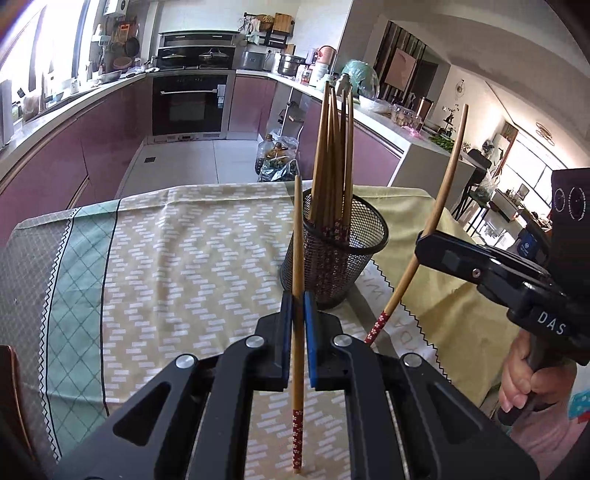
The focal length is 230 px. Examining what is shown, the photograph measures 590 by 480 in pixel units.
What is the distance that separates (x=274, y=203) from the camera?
347 millimetres

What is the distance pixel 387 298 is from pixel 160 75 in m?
2.390

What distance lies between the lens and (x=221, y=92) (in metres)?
1.803

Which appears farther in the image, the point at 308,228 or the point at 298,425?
the point at 308,228

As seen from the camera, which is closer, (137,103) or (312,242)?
(312,242)

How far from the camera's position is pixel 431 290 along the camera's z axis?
0.288 m

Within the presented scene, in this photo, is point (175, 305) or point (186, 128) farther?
point (186, 128)

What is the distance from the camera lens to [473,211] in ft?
8.942

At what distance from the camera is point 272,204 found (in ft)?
1.125

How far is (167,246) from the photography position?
0.238m

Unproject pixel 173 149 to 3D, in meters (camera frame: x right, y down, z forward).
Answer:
(-1.209, -0.879, 1.867)

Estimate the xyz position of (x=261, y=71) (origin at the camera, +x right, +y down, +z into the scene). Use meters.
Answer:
(-0.364, -1.748, 1.880)

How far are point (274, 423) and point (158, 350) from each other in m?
0.119

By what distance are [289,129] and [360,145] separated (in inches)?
37.64

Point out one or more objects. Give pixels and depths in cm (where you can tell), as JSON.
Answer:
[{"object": "chopstick", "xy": [298, 236]}, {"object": "black mesh cup", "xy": [333, 254]}, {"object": "patterned tablecloth", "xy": [166, 258], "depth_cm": 22.7}, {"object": "oven", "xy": [192, 103], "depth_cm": 177.2}]

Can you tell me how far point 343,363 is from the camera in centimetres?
7.1

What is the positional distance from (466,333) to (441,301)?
0.223ft

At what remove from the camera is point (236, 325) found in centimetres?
20.0
